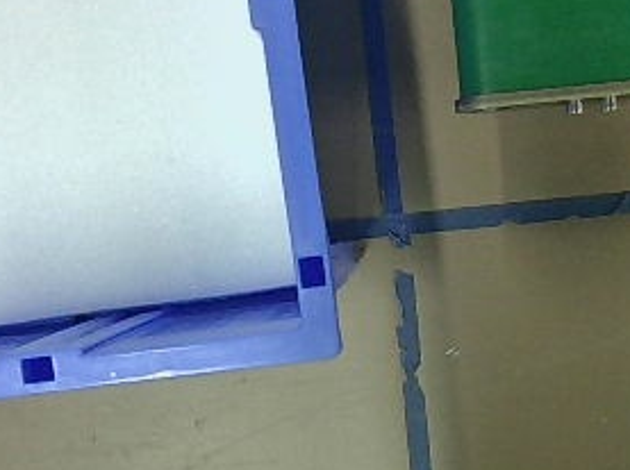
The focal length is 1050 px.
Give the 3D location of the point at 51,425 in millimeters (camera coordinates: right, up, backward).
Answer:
(-122, -89, -494)

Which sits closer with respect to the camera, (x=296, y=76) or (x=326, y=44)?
(x=296, y=76)

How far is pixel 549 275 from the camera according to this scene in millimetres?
466

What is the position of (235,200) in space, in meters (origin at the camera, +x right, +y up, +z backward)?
(-0.033, 0.014, -0.456)

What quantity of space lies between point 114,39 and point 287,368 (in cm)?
16.0

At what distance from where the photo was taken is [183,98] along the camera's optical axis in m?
0.458

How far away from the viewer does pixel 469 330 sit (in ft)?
1.546

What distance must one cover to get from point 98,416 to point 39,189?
0.353ft

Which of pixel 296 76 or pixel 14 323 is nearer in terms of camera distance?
pixel 296 76

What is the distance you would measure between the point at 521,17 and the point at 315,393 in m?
0.192

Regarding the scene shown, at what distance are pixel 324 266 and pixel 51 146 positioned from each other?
6.71 inches

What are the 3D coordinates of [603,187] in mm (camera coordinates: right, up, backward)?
(128, 22, -462)

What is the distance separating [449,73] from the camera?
468 mm

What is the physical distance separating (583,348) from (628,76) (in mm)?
135

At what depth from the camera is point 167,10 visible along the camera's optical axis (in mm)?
458

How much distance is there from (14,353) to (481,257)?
0.677 ft

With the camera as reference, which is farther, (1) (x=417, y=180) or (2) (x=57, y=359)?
(1) (x=417, y=180)

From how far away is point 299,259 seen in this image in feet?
1.140

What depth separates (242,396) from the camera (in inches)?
19.05

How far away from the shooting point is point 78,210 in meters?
0.463

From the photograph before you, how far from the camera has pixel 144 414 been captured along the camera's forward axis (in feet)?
1.605
